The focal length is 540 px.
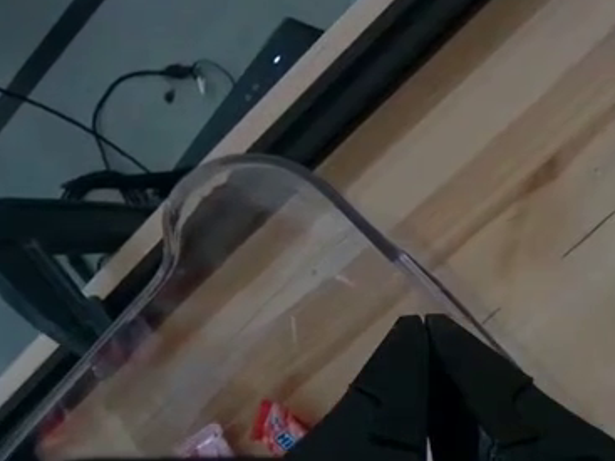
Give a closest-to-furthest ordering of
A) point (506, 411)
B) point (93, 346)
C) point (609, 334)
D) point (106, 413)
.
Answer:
point (506, 411), point (609, 334), point (93, 346), point (106, 413)

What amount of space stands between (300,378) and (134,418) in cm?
9.5

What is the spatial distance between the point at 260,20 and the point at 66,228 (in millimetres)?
1062

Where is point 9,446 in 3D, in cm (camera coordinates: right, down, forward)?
(-15.1, 11.0, 28.8)

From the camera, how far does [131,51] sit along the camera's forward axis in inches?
54.80

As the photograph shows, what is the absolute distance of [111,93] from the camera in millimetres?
1416

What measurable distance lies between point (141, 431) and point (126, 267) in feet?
0.27

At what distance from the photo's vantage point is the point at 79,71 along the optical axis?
1.46 meters

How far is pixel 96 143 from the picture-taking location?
1433 millimetres

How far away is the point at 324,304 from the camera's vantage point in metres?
0.23

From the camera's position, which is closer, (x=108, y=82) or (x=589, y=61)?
(x=589, y=61)

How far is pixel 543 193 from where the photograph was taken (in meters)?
0.20

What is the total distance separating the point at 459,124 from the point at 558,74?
0.134 ft

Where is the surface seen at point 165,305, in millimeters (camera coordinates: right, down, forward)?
(-68, 36, 269)

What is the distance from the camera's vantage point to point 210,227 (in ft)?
0.84

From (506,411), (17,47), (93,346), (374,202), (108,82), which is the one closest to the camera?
(506,411)

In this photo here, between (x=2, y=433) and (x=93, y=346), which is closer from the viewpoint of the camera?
(x=93, y=346)

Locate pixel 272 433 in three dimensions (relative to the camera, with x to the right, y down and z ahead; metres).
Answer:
(-0.015, 0.090, 0.239)

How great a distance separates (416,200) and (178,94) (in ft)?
3.95

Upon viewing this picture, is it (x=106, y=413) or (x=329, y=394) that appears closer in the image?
(x=329, y=394)

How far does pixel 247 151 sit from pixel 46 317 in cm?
11.1

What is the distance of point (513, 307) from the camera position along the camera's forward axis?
20.2cm

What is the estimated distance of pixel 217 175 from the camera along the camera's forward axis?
9.68 inches
